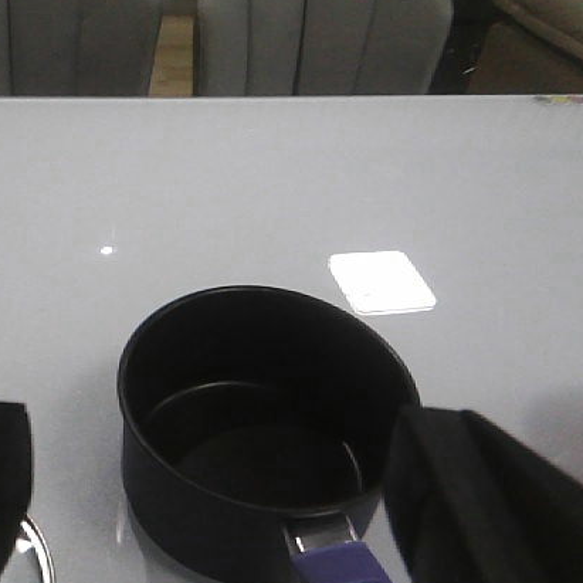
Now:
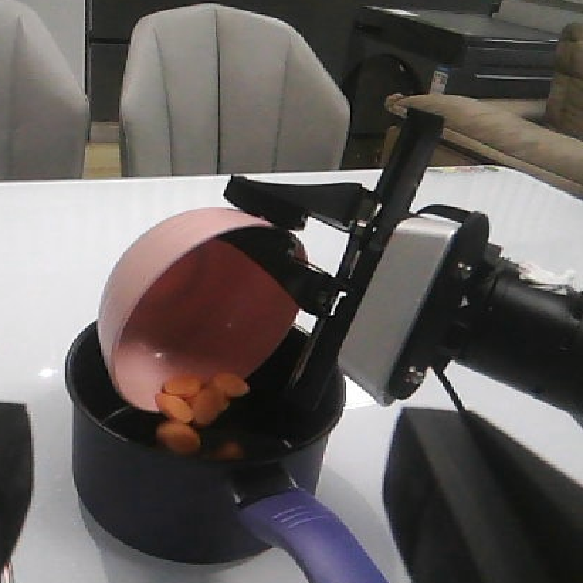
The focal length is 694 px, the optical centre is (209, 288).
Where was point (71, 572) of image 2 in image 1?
[115, 581]
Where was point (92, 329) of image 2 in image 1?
[153, 320]
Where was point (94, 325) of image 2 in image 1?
[151, 315]
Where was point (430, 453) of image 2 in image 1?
on the gripper
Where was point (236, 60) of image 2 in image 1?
out of view
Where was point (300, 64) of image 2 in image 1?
out of view
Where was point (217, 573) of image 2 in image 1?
out of view
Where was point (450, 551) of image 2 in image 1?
on the gripper
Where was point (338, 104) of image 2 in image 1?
out of view
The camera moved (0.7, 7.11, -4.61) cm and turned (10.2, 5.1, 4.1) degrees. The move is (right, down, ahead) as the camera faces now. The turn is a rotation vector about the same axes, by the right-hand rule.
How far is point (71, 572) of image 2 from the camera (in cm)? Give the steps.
In image 1: (115, 581)
Lens distortion: small
Corrected for the turn = (115, 581) rotated by (-10.2, -5.1, -4.1) degrees = (67, 756)
Disparity in y = 756 - 572 = 184 px
Pixels from centre = 756 - 288 = 468 px
Depth = (focal length · move down - pixels from centre · move ahead) / disparity = (694 · 7.11 - 468 · (-4.61)) / 184 = (4934.34 - (-2157.48)) / 184 = 7091.82 / 184 = 38.5 cm
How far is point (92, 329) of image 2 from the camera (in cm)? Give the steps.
In image 1: (153, 320)
Lens distortion: small
Corrected for the turn = (153, 320) rotated by (-10.2, -5.1, -4.1) degrees = (95, 454)
Disparity in y = 454 - 329 = 125 px
Pixels from centre = 454 - 288 = 166 px
Depth = (focal length · move down - pixels from centre · move ahead) / disparity = (694 · 7.11 - 166 · (-4.61)) / 125 = (4934.34 - (-765.26)) / 125 = 5699.6 / 125 = 45.6 cm
